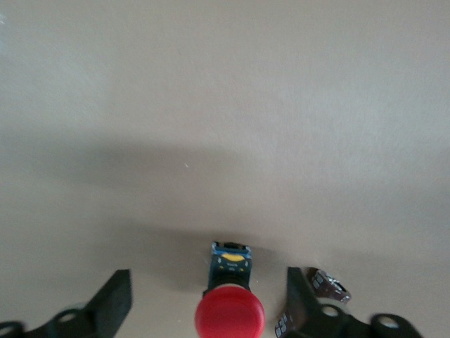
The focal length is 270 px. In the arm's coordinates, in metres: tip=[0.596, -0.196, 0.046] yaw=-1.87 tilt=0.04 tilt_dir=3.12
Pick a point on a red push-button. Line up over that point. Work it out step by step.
Red push-button: pixel (229, 315)
Where the gripper would land: (210, 275)
Offset right in the picture ≈ 0.011 m
Offset up in the picture ≈ -0.012 m
Picture right, in the arm's axes = (cos(yaw), sin(yaw)) = (cos(-1.87), sin(-1.87)) = (-0.295, -0.956)
Picture up, in the arm's axes = (-sin(yaw), cos(yaw)) = (0.956, -0.295)
Move = offset right × picture right + offset up × picture up = 0.011 × (-0.295, -0.956) + (-0.012) × (0.956, -0.295) = (-0.015, -0.007) m
Goal = tip + move = (0.596, -0.196) + (-0.015, -0.007) = (0.581, -0.203) m
Length of the move = √((-0.015)² + (-0.007)²) = 0.017 m
Lined up before moving (within 0.02 m)? 0.017 < 0.02, so yes
